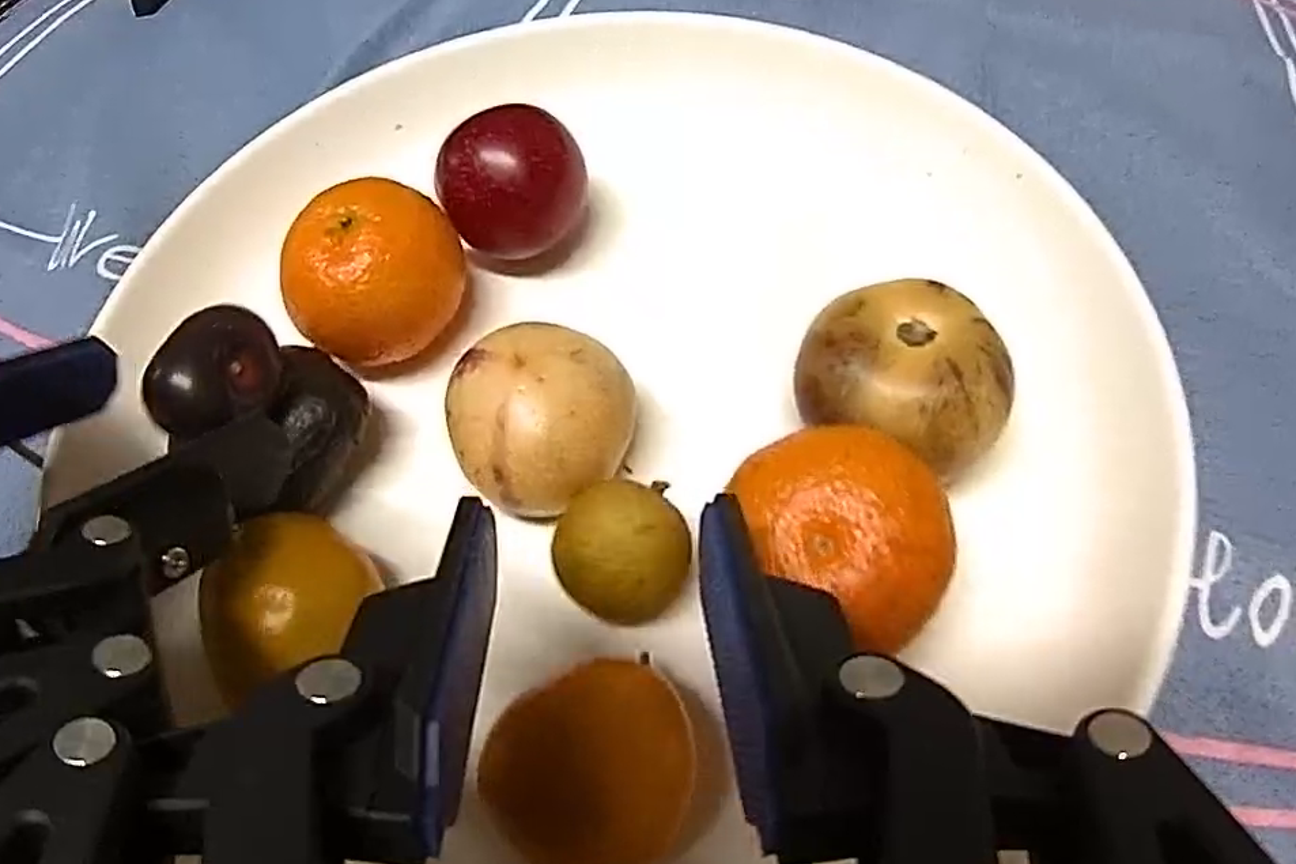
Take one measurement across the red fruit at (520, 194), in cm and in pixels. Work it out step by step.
Actual span: about 3.8 cm
Edge pixels: (474, 116), (552, 247)
Span in the image = sqrt((552 - 474)^2 + (247 - 116)^2) = 152 px
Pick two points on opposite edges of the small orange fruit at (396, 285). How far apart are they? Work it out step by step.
Actual span: about 4.4 cm
Edge pixels: (292, 225), (453, 318)
Span in the image = sqrt((453 - 292)^2 + (318 - 225)^2) = 186 px
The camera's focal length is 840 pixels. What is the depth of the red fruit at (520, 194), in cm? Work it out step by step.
Depth = focal length * actual span / span in the image = 840 * 3.8 / 152 = 21.0 cm
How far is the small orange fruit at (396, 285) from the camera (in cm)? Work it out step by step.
Depth = focal length * actual span / span in the image = 840 * 4.4 / 186 = 19.9 cm
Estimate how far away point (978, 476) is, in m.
0.17
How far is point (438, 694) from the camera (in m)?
0.07
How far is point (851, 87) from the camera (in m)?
0.22
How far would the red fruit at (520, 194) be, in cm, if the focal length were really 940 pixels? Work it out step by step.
Depth = focal length * actual span / span in the image = 940 * 3.8 / 152 = 23.5 cm
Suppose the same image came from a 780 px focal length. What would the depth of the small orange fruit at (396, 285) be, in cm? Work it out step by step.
Depth = focal length * actual span / span in the image = 780 * 4.4 / 186 = 18.5 cm
